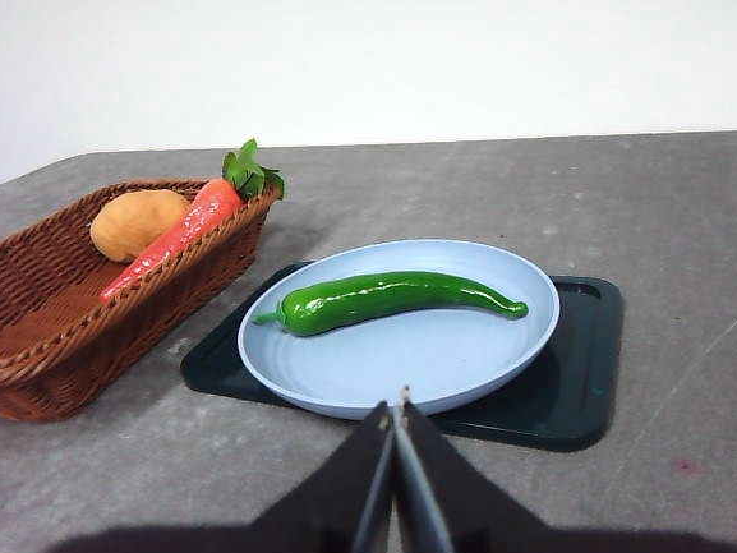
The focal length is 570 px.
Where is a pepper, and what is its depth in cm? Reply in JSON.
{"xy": [328, 305], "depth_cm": 37.2}
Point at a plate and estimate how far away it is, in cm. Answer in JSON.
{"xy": [454, 356], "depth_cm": 34.4}
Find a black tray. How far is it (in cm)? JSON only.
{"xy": [556, 405], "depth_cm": 30.1}
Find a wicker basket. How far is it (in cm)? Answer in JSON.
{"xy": [54, 345], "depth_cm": 30.7}
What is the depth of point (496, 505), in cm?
8.5
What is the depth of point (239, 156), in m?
0.474
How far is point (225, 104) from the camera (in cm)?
81.4
